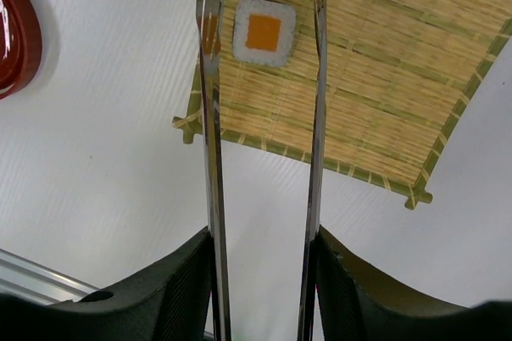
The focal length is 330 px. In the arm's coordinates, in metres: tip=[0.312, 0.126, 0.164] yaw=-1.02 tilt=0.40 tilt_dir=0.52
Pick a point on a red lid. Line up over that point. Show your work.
Red lid: pixel (19, 27)
Where the gripper would land: (262, 129)
Offset right in the picture ≈ -0.173 m
Offset up in the picture ≈ 0.074 m
Picture right, in the arm's axes = (cos(yaw), sin(yaw)) = (cos(-1.02), sin(-1.02)) = (0.523, -0.852)
Picture up, in the arm's axes = (-sin(yaw), cos(yaw)) = (0.852, 0.523)
Move = offset right * picture right + offset up * picture up = -0.173 * (0.523, -0.852) + 0.074 * (0.852, 0.523) = (-0.027, 0.186) m
New position = tip + move = (0.312, 0.126) + (-0.027, 0.186) = (0.285, 0.312) m
Distance to move = sqrt((-0.027)^2 + 0.186^2) = 0.188 m
Already lined up (within 0.02 m)? 0.188 >= 0.02, so no
